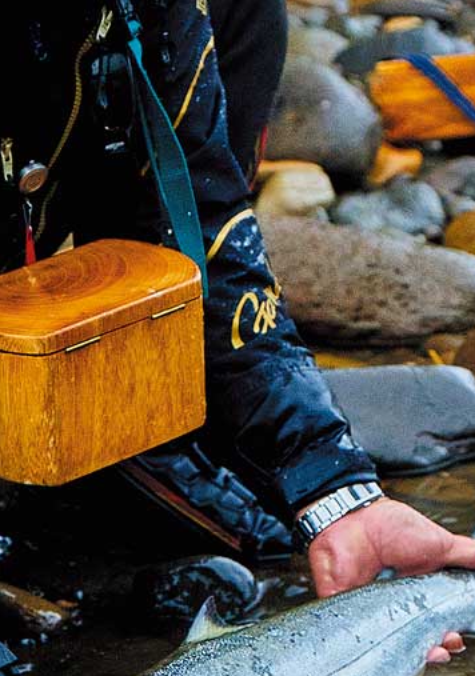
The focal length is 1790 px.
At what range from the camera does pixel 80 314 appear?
3.50 m

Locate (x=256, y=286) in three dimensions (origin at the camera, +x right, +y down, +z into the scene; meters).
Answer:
(0.04, -0.12, 4.04)

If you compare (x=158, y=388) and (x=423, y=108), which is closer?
(x=158, y=388)

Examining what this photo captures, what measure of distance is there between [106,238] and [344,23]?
18.2 ft

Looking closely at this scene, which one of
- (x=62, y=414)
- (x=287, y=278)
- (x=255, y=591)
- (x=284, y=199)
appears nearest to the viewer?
(x=62, y=414)

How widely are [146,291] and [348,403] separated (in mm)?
1442

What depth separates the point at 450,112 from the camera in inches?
308

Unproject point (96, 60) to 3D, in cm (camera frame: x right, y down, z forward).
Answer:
(-30, -59, 377)

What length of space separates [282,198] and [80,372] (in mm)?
3555

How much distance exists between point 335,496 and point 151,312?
23.0 inches

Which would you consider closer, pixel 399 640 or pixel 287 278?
pixel 399 640

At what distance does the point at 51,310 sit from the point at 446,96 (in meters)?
4.54

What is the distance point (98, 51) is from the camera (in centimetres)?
376

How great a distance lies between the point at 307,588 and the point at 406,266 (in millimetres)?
1817

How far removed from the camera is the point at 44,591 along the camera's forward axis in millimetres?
4316

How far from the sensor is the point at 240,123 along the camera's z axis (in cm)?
476

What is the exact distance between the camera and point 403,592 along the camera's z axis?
12.2 ft

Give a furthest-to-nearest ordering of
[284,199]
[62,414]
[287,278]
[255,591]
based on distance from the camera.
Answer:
[284,199]
[287,278]
[255,591]
[62,414]

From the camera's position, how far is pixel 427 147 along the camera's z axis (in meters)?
7.93

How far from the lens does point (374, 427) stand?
16.0 ft

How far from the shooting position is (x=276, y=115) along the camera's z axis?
7.46 m

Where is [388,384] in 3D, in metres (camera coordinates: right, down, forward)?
(0.42, 0.13, 4.96)

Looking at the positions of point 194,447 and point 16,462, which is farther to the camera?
point 194,447
